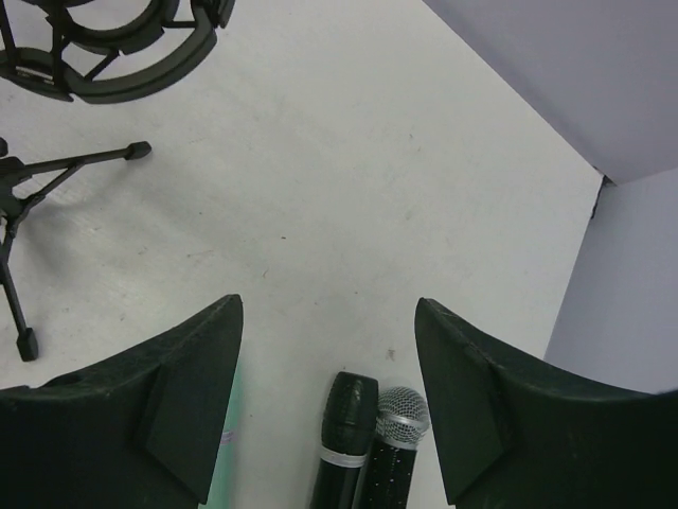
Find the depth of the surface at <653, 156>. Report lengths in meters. ~0.545 m
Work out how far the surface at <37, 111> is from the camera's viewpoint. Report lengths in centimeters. ~31.6 cm
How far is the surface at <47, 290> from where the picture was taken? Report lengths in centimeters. ~30.0 cm
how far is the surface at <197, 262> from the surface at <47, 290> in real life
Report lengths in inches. ~4.2 in
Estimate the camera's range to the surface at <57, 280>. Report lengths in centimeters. ~30.4 cm
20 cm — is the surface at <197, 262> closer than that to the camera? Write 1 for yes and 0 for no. 0
